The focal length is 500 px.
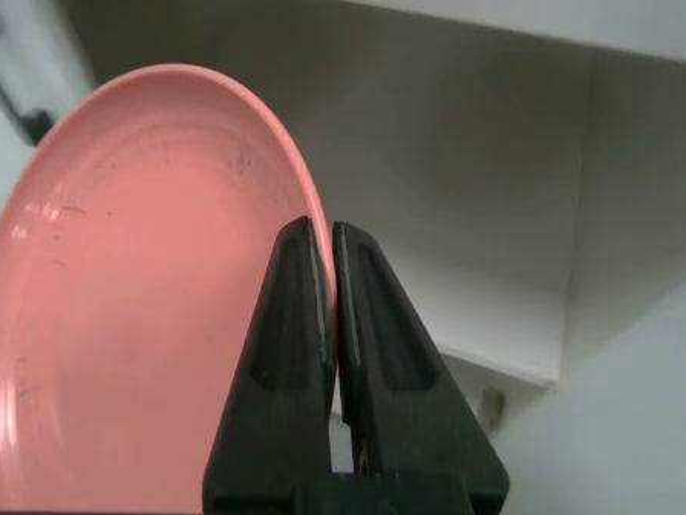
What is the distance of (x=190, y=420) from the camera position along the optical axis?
15.0 centimetres

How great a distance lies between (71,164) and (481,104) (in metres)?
0.538

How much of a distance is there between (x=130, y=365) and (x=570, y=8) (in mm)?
205

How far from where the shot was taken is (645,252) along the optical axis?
0.357m

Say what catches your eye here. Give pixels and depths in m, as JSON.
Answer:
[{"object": "plate", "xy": [138, 296], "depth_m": 0.170}]

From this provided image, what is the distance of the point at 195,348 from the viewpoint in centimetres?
15.4

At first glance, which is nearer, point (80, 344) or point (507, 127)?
point (80, 344)

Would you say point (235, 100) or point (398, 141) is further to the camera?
point (398, 141)

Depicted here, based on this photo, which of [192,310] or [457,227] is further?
[457,227]

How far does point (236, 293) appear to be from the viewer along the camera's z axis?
0.149 meters

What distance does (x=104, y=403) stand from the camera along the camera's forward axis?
0.169 meters

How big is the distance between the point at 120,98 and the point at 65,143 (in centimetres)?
3.2

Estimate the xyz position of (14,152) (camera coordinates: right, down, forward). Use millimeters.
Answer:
(-270, -86, 384)

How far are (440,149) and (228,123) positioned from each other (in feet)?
1.500

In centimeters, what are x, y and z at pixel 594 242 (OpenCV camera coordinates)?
(21.7, -1.2, 46.1)

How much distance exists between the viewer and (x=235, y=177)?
0.504ft

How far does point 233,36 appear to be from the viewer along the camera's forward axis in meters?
0.663

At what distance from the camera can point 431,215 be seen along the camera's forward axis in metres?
0.523
